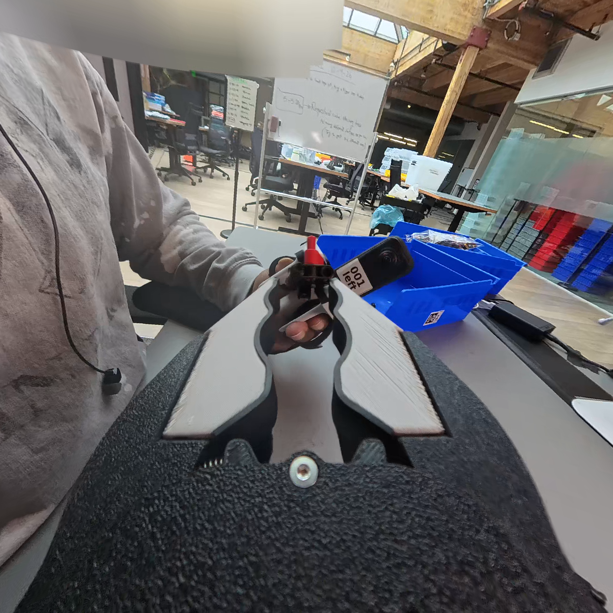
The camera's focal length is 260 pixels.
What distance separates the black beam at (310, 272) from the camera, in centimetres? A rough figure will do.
14 cm
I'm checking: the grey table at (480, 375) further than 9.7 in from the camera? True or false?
true
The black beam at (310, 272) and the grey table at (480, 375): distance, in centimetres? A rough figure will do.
38 cm
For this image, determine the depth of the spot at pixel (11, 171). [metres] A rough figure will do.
0.14 m
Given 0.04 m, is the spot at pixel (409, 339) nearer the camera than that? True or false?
false
